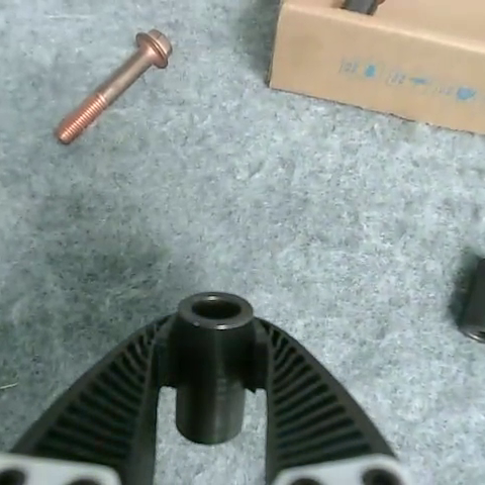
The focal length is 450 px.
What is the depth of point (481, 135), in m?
0.233
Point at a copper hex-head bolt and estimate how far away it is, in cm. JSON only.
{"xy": [156, 50], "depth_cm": 23.1}
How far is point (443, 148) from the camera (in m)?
0.230
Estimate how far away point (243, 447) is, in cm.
17.7
